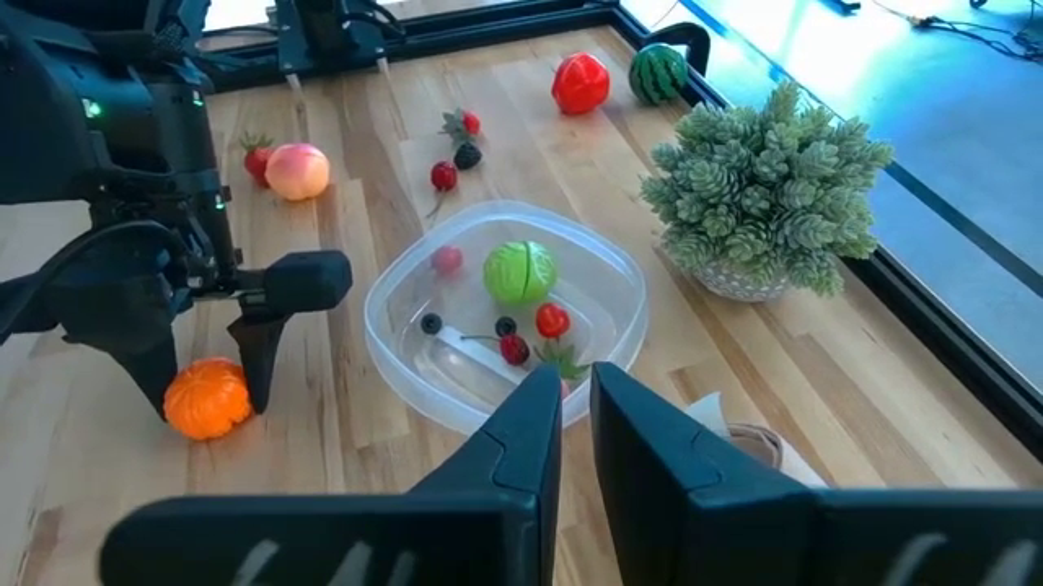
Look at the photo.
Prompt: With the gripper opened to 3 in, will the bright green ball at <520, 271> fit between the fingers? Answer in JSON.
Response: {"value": true}

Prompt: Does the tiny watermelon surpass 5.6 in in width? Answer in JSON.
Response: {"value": false}

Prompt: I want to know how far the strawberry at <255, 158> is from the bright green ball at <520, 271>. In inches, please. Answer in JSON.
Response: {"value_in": 11.7}

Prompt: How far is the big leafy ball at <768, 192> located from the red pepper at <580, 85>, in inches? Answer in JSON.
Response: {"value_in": 11.2}

